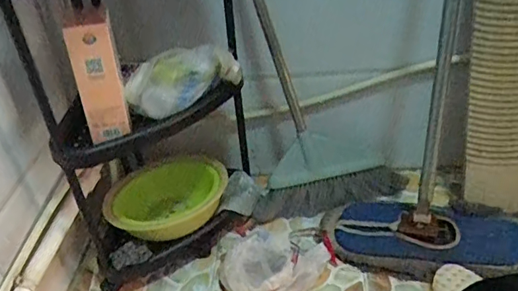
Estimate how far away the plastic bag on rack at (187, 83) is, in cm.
83.1
